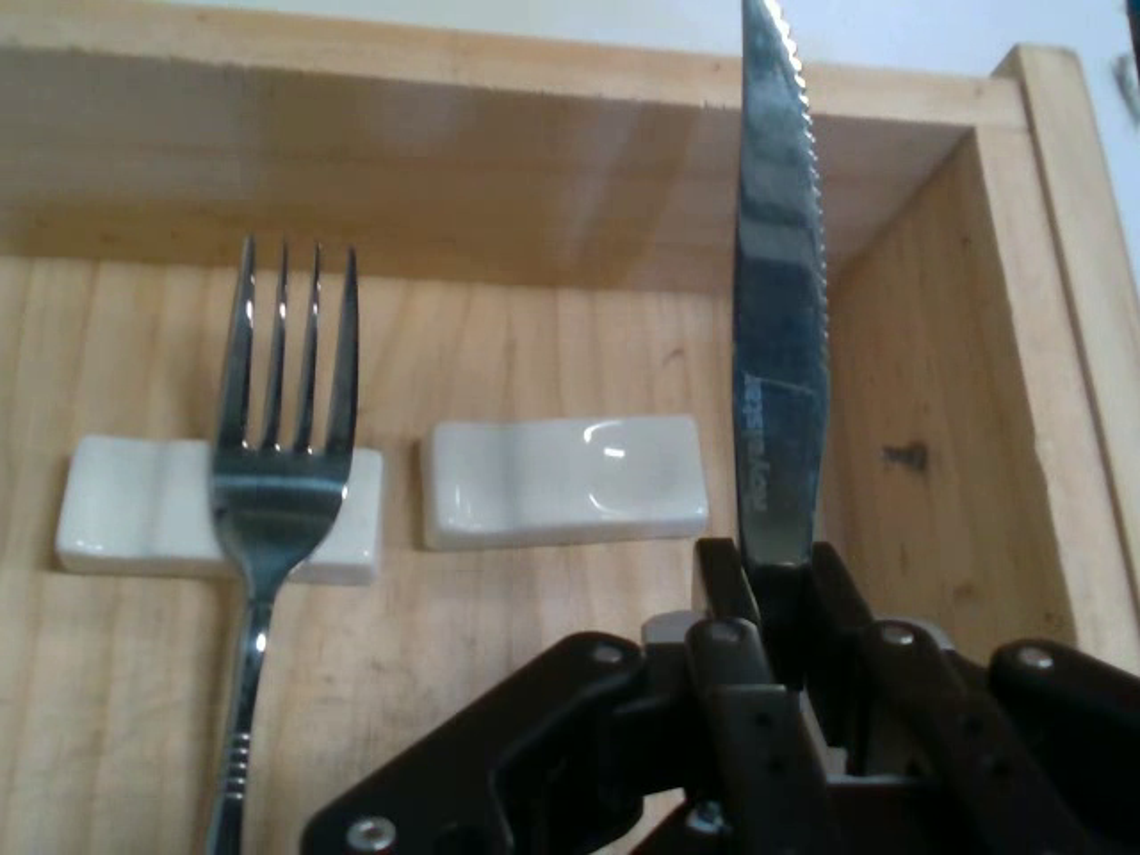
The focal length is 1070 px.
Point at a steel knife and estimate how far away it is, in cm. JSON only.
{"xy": [779, 303], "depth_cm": 17.0}
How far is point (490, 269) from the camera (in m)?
0.31
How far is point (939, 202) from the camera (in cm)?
27.0
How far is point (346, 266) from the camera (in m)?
0.30
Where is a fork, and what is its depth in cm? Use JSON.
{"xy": [276, 517], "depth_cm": 25.8}
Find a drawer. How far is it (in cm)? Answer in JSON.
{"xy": [537, 107], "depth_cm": 24.7}
